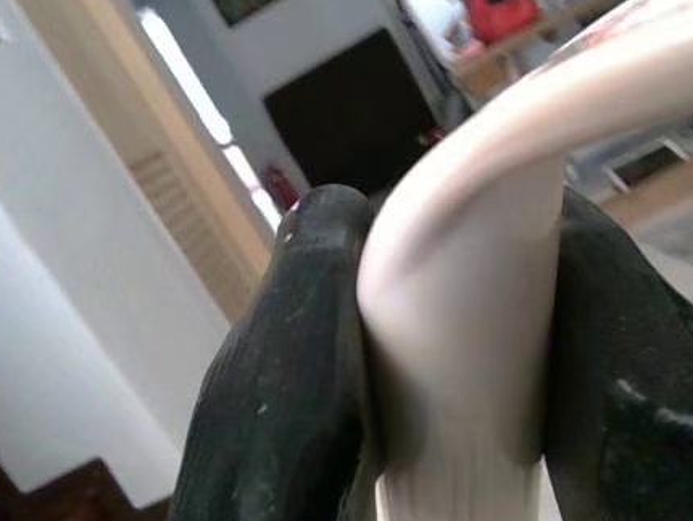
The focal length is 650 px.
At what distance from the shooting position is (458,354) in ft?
0.22

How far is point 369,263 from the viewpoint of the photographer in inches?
2.64

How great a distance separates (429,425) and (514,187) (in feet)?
0.10

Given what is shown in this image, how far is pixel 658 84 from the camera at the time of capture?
0.221ft

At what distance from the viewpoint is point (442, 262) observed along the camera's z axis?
6.1 cm

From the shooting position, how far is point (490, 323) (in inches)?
2.52

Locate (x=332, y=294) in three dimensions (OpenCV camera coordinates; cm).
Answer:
(-0.1, 0.3, 6.6)

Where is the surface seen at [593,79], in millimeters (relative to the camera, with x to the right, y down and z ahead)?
(27, -19, 68)

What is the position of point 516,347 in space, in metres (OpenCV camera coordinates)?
(0.017, 0.009, 0.066)

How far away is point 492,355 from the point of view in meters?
0.07

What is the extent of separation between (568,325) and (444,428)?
0.02 m

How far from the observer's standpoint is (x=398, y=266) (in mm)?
64

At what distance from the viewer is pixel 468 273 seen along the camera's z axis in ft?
0.20

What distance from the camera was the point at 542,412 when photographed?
0.07 metres
